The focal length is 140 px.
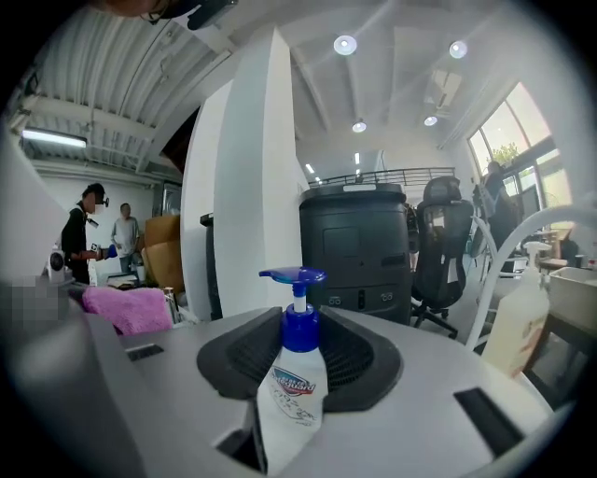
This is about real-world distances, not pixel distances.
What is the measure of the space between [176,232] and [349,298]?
1380mm

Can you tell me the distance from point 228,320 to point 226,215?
0.38m

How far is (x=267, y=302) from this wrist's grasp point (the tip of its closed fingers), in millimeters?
270

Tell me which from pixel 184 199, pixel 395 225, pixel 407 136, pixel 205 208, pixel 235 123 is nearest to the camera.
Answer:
pixel 235 123

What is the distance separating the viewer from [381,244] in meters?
0.55

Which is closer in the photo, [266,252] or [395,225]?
[266,252]

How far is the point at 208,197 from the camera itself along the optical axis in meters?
1.11

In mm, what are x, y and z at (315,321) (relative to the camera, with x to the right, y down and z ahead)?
(12, 63, 97)

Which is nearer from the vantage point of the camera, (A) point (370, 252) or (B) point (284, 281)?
(B) point (284, 281)

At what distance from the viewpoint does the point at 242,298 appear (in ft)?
1.23

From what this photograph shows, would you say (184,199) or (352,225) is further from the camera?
(184,199)

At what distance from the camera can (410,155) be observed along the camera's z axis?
4.14 meters

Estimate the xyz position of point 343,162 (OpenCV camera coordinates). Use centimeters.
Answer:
(192.3, -323.6, 554.1)

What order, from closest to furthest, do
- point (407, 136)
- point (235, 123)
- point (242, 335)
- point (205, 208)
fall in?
1. point (242, 335)
2. point (235, 123)
3. point (205, 208)
4. point (407, 136)

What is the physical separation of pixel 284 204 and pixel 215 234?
0.24 meters

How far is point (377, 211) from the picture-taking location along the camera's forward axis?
1.798ft

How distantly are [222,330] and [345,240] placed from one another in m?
0.56

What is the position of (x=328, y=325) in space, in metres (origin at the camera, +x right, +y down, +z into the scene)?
(0.021, 0.062, 0.089)

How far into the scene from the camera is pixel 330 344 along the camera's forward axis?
0.08m

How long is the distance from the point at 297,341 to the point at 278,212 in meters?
0.35

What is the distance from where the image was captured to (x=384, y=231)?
54.5 centimetres

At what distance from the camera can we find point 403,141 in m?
4.12

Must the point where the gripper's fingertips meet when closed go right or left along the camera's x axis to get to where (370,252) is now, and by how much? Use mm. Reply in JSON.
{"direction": "right", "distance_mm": 305}

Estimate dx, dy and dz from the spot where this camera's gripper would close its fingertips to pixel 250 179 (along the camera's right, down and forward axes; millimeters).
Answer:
(-125, -210, 248)

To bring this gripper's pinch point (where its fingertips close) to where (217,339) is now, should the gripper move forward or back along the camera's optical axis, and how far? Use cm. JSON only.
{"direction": "back", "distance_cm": 5.2}

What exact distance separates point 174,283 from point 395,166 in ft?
22.13

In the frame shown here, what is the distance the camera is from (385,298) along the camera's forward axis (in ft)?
1.75
